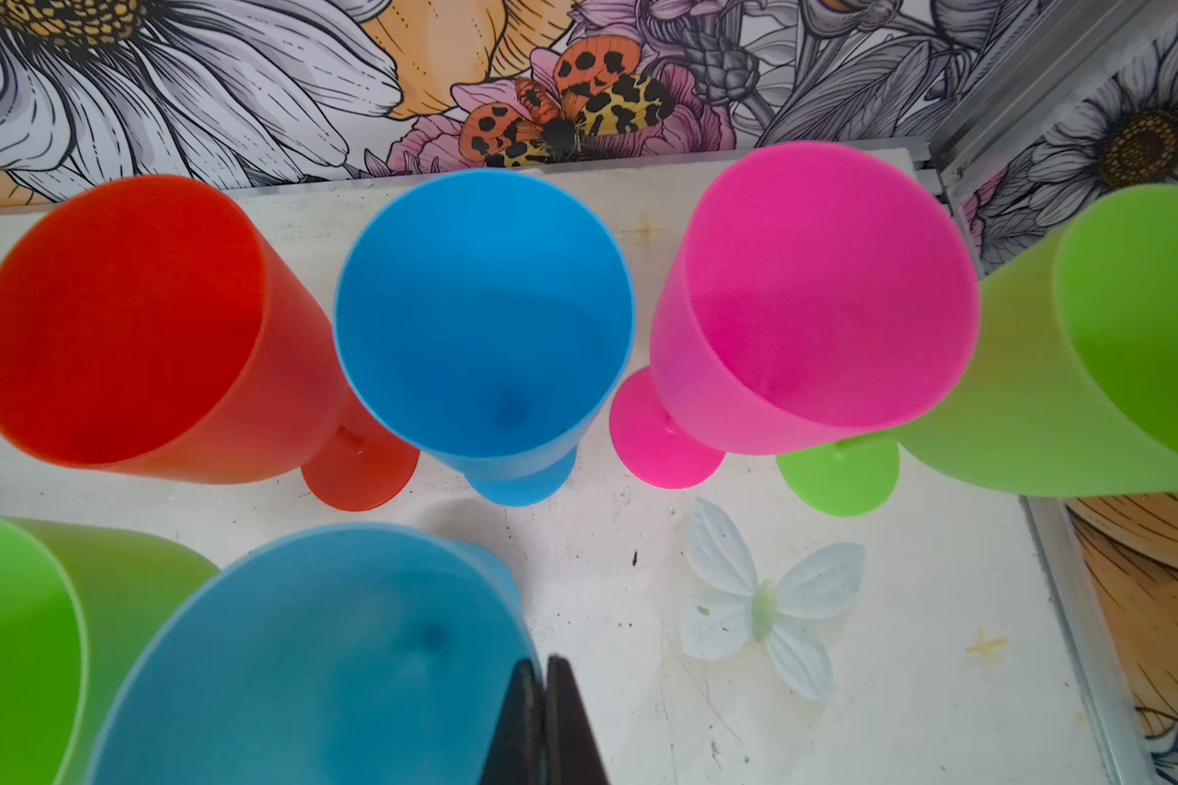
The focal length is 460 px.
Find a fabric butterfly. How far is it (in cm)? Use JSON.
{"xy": [611, 101], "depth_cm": 31.5}
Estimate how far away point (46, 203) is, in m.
0.344
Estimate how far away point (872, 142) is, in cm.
35.6
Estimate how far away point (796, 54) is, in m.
0.299
